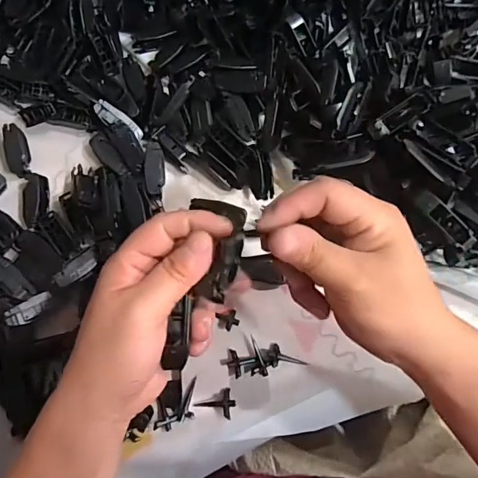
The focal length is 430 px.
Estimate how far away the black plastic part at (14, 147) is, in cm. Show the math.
Opposite edges: (11, 123), (21, 178)
Physical size ≈ 5.1 cm
Size in the image = √((21 - 11)² + (178 - 123)²) = 56 px
Distance from the camera = focal length · physical size / size in the image = 430 · 5.1 / 56 = 39.2 cm
